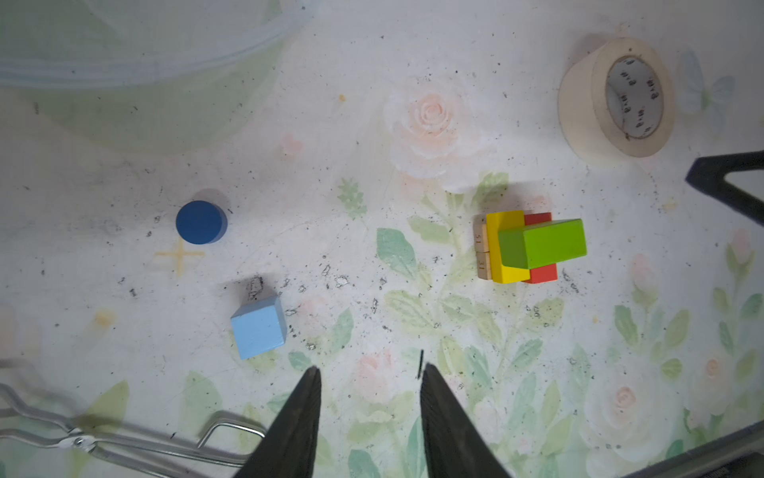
1. How much do the fingers need to go left or right to get in line with the light blue cube?
Looks like 0.078 m left.
2. fingers to the tape roll how far
Looks like 0.326 m.
3. What lateral offset do the fingertips have to make up to be aligned with the dark blue cylinder?
It's 0.123 m left.
4. What is the distance that the fingertips are from the yellow bar at <502, 223>?
roughly 0.196 m
5. Moving forward 0.04 m along where it's aimed, does the hand stay short of the light blue cube? Yes or no?
yes
6. gap between jaw tips and the green bar at <541, 244>?
About 0.185 m from the green bar at <541, 244>.
